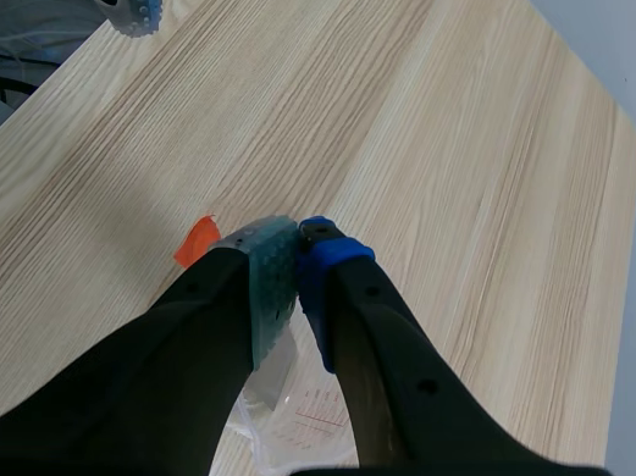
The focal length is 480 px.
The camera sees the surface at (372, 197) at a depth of 40.0 cm.
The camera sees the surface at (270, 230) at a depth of 11.8 cm.
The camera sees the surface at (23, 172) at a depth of 28.0 cm.
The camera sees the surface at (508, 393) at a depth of 43.0 cm.
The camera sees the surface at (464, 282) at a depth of 43.0 cm.
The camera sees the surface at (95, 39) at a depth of 31.5 cm.
